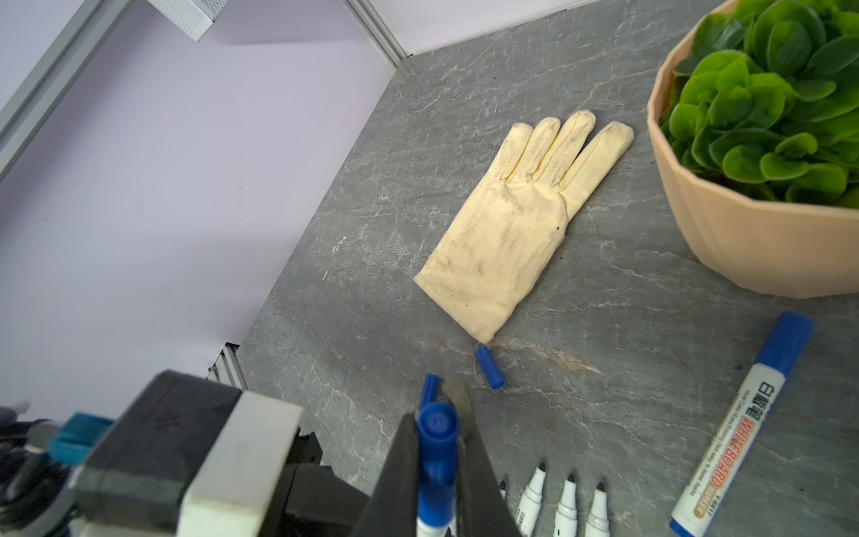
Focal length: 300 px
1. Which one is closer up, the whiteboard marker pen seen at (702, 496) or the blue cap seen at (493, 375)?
The whiteboard marker pen.
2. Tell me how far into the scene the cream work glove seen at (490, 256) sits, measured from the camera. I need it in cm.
32.3 cm.
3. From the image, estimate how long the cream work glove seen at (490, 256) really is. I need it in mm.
245 mm.
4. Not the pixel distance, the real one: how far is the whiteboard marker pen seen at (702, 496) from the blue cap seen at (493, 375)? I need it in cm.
14.1 cm.
